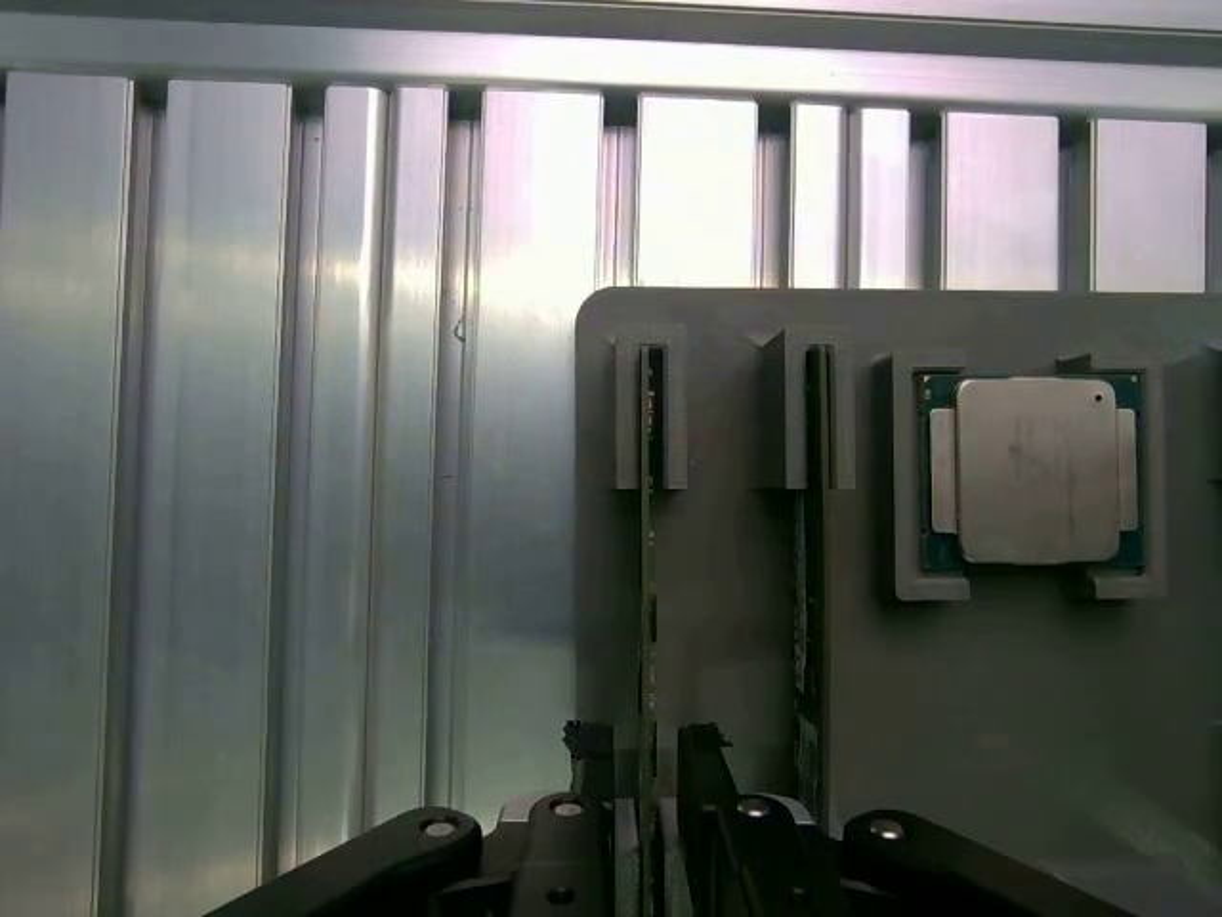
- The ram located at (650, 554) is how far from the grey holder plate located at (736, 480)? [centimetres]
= 3.4
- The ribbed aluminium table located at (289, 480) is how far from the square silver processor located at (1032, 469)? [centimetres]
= 17.8
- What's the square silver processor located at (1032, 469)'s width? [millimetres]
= 37
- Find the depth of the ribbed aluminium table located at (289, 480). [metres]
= 0.188
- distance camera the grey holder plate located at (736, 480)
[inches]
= 7.2
